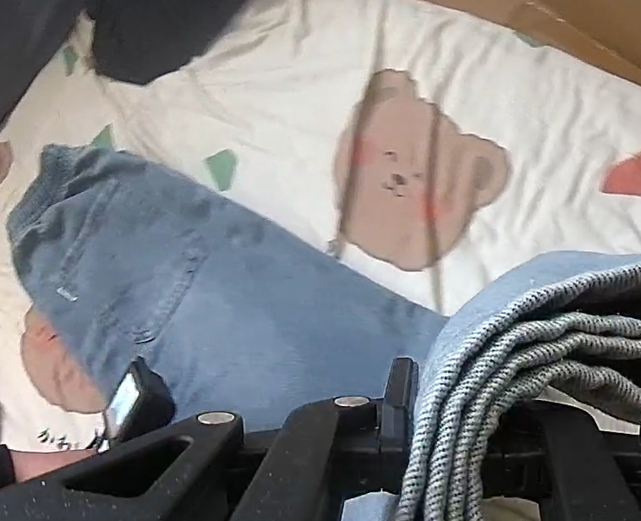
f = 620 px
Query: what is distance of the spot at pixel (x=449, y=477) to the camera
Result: Approx. 8.8 cm
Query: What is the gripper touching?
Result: blue denim fabric
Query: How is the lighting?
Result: fairly bright and even
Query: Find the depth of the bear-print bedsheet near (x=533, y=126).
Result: Approx. 65.2 cm
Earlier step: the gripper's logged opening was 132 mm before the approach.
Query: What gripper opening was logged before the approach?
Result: 132 mm
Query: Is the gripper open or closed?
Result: can't tell, fabric hides the fingertips
